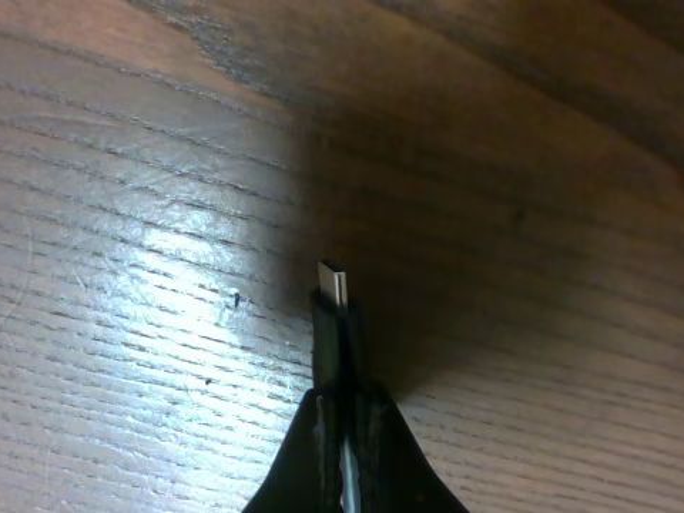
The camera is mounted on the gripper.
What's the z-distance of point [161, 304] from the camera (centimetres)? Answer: Around 9.1 centimetres
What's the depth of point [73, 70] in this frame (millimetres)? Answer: Around 76 millimetres
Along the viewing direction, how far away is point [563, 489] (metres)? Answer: Around 0.108 metres
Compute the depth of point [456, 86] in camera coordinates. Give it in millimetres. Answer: Around 77 millimetres
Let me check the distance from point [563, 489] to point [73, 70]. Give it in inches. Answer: Around 5.2 inches
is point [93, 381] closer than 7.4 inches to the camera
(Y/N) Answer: Y
